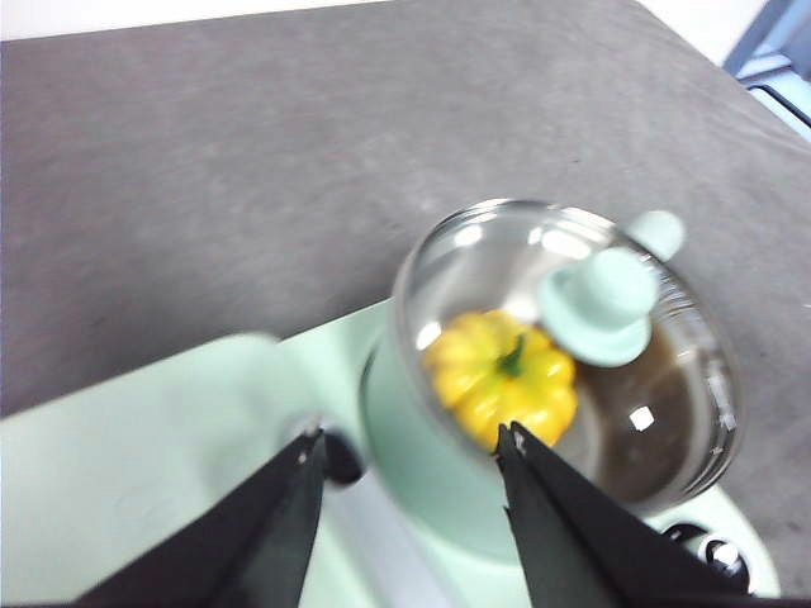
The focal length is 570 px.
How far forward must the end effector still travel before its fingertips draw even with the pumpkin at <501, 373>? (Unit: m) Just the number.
0.125
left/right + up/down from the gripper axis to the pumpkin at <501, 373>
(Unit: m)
0.040 to the right / 0.052 down
